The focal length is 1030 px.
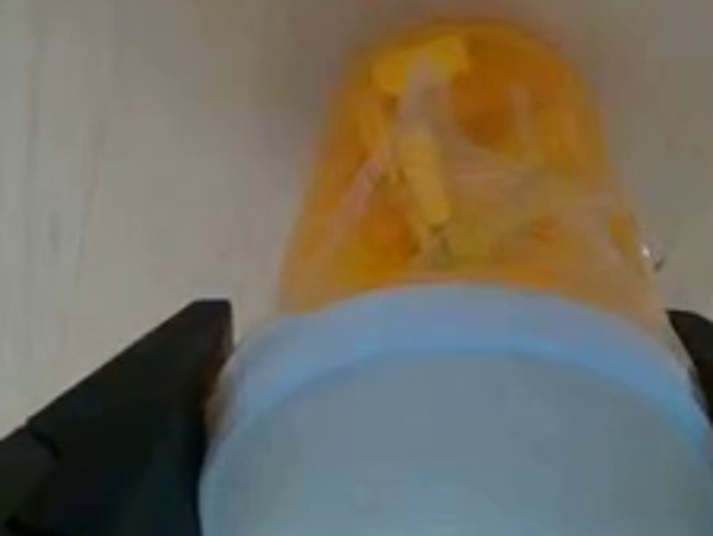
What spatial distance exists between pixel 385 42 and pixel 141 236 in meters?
0.047

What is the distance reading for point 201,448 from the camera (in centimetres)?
8.4

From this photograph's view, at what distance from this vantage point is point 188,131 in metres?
0.143

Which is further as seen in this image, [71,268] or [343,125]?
[71,268]

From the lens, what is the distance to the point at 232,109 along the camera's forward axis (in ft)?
0.463

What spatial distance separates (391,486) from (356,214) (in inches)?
1.05

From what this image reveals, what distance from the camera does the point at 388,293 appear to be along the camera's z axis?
0.263ft

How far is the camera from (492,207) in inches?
3.63

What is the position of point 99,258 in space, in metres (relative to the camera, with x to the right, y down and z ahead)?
(-0.038, -0.002, 0.154)

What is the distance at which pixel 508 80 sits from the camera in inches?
4.74

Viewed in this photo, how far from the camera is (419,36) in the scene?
0.131m

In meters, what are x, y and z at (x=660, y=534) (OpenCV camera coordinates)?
(0.025, 0.021, 0.084)

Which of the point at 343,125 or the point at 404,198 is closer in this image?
the point at 404,198

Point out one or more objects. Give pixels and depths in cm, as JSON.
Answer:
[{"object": "pale cap", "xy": [467, 496], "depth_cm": 8.4}]

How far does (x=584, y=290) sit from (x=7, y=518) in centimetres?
4.5

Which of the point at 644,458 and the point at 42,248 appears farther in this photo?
the point at 42,248

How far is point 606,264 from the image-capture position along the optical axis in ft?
0.289
